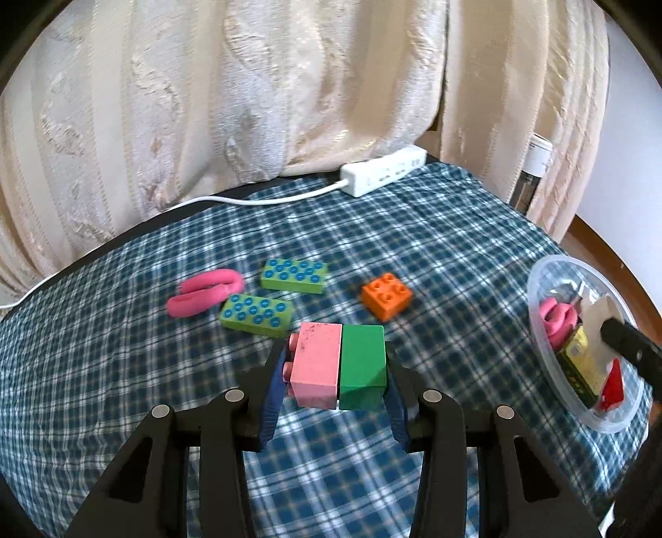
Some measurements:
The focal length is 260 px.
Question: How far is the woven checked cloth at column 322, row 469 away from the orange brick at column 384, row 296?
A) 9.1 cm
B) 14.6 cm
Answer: B) 14.6 cm

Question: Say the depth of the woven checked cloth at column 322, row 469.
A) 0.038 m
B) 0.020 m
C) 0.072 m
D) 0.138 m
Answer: D) 0.138 m

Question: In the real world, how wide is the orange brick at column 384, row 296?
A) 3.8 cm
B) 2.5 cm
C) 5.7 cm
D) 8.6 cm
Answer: A) 3.8 cm

